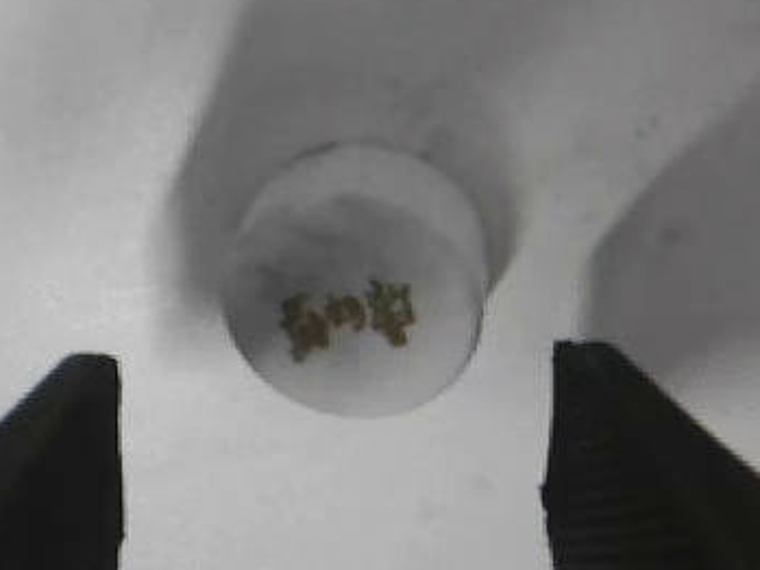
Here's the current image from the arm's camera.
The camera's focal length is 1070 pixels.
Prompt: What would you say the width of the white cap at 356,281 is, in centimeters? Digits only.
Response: 2.7

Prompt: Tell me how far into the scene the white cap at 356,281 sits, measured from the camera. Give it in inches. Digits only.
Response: 4.2

